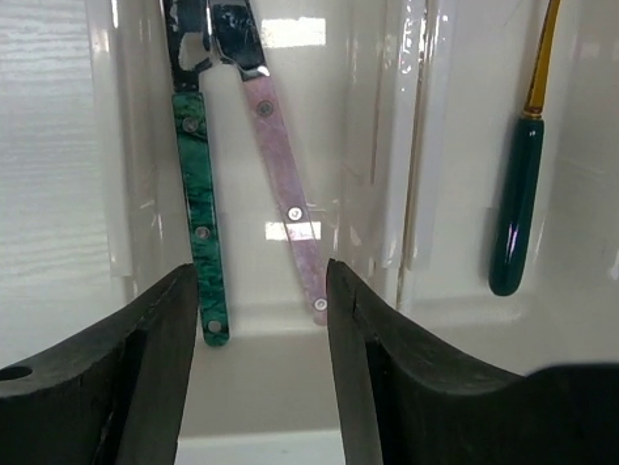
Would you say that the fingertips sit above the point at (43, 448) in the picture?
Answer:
yes
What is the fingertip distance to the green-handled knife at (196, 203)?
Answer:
approximately 2.9 inches
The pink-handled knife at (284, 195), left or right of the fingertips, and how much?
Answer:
right by 0.3 inches
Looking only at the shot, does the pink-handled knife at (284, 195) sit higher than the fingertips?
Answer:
yes
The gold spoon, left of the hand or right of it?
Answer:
right
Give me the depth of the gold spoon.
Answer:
approximately 8.3 inches
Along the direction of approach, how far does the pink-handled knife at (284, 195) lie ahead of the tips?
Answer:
approximately 2.5 inches
